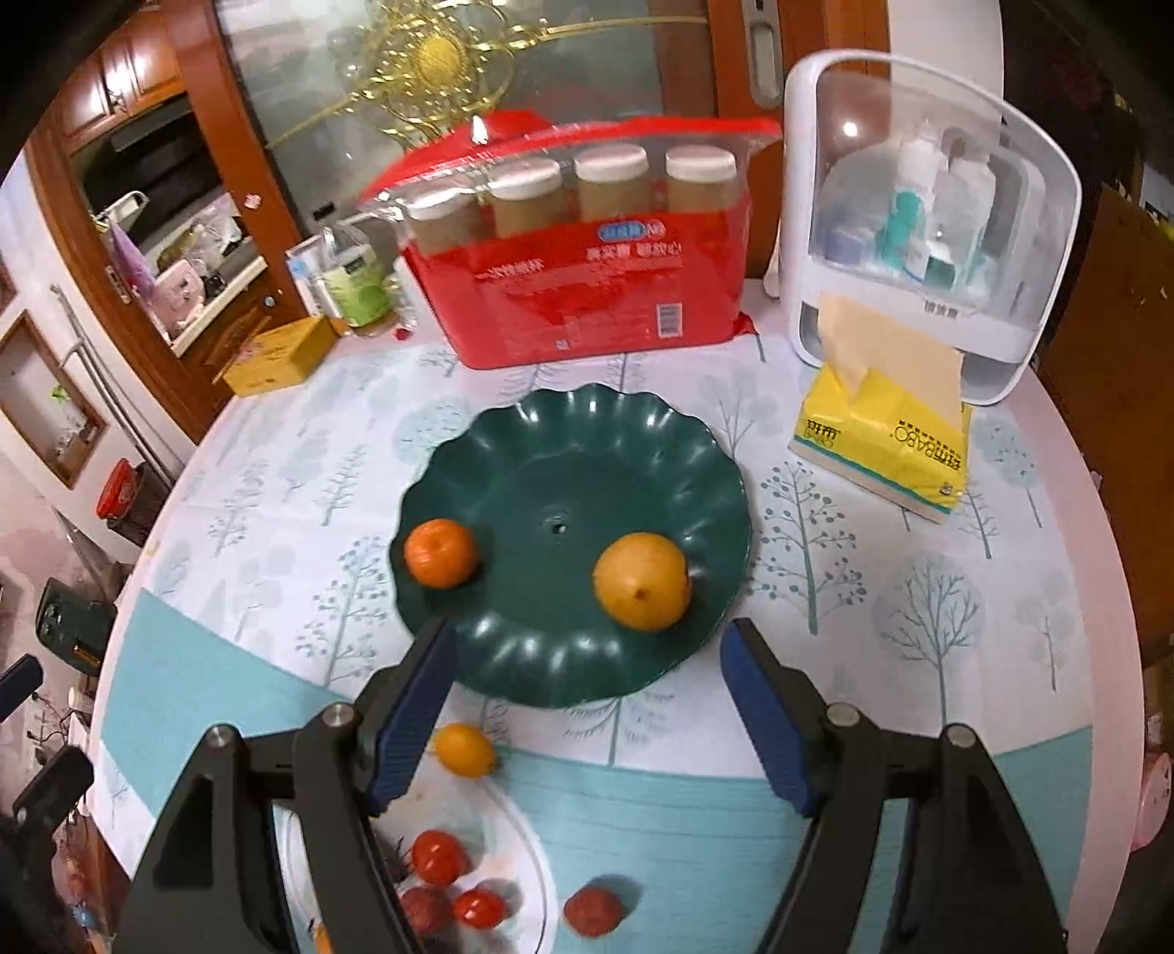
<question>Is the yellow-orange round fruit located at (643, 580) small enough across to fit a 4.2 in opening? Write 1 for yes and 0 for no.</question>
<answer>1</answer>
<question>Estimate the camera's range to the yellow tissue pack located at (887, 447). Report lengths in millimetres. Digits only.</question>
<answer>249</answer>
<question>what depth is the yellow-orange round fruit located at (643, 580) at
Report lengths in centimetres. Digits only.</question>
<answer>22.5</answer>
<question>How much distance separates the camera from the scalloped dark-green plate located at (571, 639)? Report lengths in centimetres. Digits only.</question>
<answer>25.8</answer>
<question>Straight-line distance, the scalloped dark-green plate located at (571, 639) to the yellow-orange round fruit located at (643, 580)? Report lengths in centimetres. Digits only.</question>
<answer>6.6</answer>
